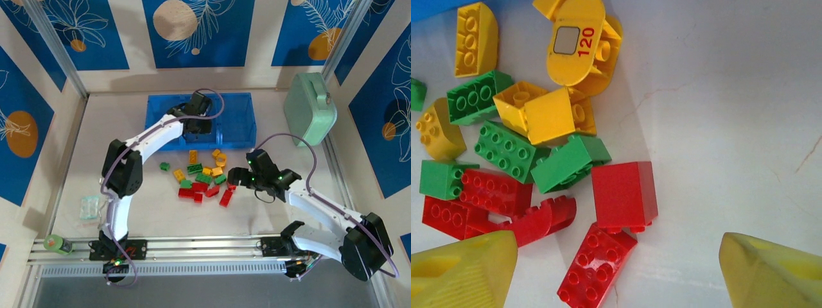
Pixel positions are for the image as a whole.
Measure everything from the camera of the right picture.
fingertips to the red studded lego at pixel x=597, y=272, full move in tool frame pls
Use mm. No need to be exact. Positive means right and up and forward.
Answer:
(-14, -74, +45)
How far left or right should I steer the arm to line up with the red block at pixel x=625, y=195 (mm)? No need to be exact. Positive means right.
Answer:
+4
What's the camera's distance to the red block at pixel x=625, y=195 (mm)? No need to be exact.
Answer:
151
